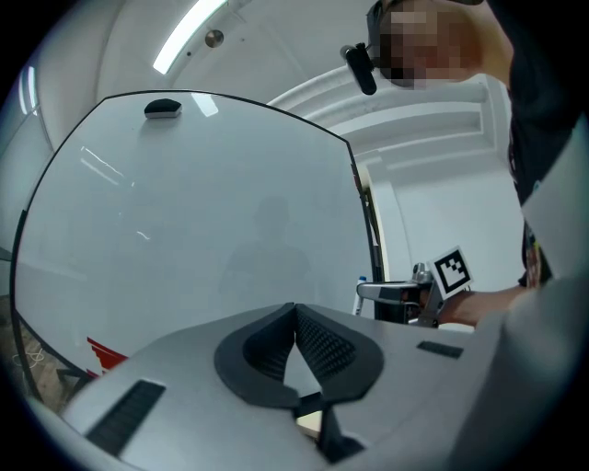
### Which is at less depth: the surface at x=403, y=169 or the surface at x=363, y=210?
the surface at x=363, y=210

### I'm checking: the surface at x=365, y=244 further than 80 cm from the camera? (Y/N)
N

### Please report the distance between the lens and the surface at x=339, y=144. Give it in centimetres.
52.2 cm

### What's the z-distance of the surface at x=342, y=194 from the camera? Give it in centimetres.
42.3 cm

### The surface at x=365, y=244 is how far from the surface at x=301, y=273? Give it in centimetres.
24.1 cm

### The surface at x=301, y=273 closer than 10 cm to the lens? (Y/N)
N

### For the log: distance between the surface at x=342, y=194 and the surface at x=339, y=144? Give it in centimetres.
28.0 cm

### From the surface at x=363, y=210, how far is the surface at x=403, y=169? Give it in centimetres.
58.2 cm

